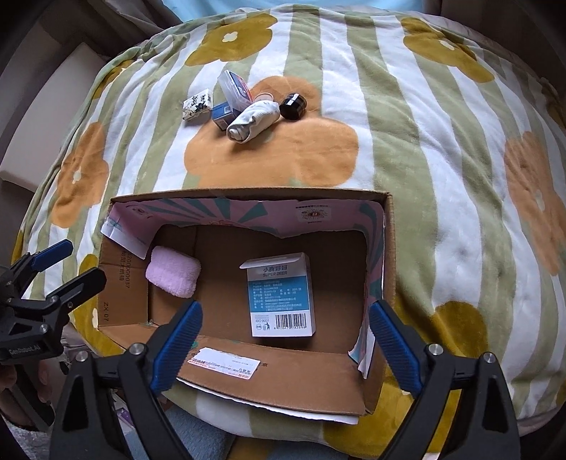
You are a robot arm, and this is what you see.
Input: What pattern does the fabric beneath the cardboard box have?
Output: Green and white stripes with large flowers
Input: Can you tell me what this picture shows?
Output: Black and blue gripper fingers reach around an open cardboard box on a patterned bed cover, with a few small items nearby.
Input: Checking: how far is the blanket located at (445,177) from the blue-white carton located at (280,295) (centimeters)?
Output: Approximately 23.6 cm
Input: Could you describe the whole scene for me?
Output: An open cardboard box sits on a striped, floral bed cover, holding a soft pink bundle and a blue and white package. A small group of items, including a rolled pale cloth and a little black object, lies beyond the box. Black gripper parts with blue pads come in from the lower edge and the left side.
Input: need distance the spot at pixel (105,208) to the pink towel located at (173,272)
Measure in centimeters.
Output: Approximately 28.2 cm
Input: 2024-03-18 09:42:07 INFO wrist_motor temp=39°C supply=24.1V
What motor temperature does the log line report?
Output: The log line reports a wrist motor temperature of 39°C.
